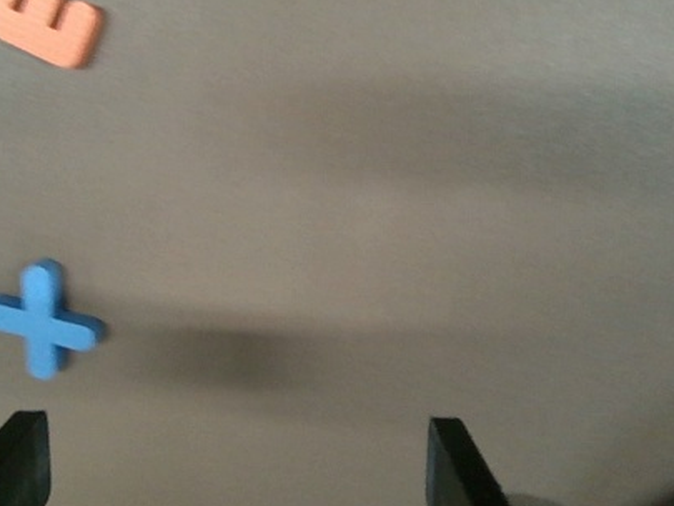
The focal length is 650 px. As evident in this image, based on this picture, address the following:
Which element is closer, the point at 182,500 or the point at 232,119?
the point at 232,119

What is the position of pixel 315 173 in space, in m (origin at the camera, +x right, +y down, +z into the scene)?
(-0.007, -0.025, 0.200)

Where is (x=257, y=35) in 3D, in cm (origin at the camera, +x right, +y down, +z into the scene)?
(-2.4, -6.5, 18.7)

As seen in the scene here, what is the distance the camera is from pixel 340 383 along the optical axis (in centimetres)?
22.1

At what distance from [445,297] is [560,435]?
65 millimetres

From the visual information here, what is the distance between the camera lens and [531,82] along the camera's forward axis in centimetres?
19.7

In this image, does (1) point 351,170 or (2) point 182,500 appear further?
(2) point 182,500

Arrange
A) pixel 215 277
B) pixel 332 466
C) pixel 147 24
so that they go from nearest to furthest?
pixel 147 24
pixel 215 277
pixel 332 466

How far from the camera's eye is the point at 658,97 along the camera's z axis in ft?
0.66

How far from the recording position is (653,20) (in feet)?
0.64

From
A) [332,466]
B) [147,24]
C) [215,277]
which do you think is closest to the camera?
[147,24]

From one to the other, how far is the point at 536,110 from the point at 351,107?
0.185ft

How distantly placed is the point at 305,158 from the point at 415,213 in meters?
0.04

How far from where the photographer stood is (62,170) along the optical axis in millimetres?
194

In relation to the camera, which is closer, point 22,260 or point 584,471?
point 22,260

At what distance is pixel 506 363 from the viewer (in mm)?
223

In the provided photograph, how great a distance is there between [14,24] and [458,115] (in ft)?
0.44

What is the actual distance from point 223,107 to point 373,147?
0.156 feet

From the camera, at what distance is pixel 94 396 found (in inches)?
8.51

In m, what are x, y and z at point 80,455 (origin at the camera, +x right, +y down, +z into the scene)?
(-0.089, 0.070, 0.222)

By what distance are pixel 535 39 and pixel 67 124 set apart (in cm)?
14.4

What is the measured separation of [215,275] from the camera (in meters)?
0.21

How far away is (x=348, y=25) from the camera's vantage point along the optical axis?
0.19 meters
